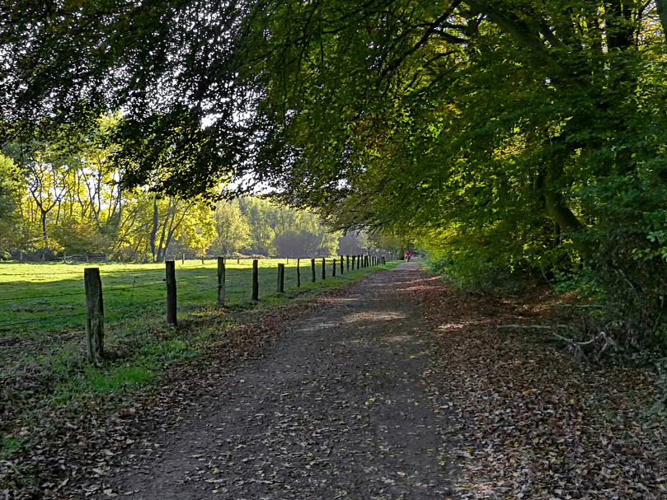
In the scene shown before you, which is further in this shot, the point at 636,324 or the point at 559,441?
the point at 636,324

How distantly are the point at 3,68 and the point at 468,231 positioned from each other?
36.3 feet

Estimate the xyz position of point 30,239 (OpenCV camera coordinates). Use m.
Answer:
(-30.39, -1.05, 49.39)

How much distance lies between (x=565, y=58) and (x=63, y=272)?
95.7ft

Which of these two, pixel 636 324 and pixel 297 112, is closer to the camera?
pixel 636 324

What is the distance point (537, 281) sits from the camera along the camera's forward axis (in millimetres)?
18938

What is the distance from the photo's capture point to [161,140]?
10103 millimetres

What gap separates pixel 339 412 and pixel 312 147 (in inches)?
240

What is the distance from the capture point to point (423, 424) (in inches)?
254

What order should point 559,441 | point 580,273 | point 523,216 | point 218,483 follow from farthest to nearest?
1. point 523,216
2. point 580,273
3. point 559,441
4. point 218,483

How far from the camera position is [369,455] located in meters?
5.49

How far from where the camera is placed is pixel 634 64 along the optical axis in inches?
324

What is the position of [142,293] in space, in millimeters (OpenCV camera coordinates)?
(-7083, 1606, 18725)

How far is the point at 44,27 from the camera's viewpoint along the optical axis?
23.8 feet

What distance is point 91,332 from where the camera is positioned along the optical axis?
826 centimetres

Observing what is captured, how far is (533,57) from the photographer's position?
964 centimetres

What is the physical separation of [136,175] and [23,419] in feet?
21.5

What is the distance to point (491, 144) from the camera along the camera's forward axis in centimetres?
1002

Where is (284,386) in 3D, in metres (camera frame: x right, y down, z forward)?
(-0.77, 2.03, 7.93)

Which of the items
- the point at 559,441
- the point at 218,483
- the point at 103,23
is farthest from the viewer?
the point at 103,23

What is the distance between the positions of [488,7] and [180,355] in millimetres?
7982

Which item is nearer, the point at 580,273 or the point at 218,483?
the point at 218,483

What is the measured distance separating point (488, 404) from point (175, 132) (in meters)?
7.30
